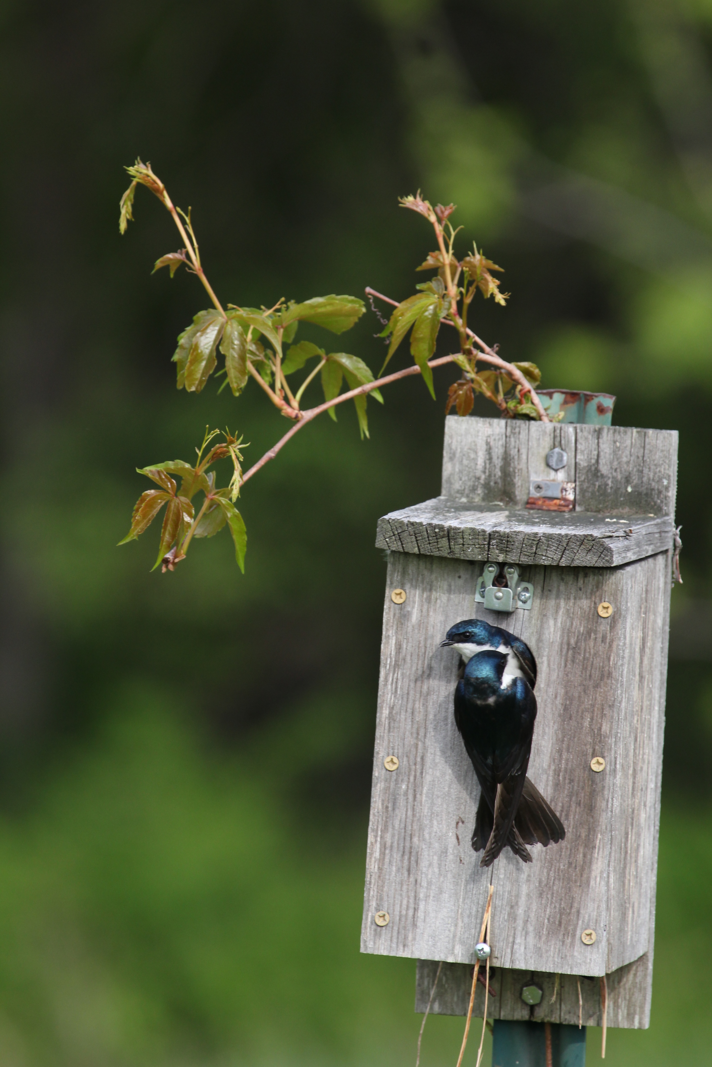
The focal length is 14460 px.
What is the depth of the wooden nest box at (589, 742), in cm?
822.1
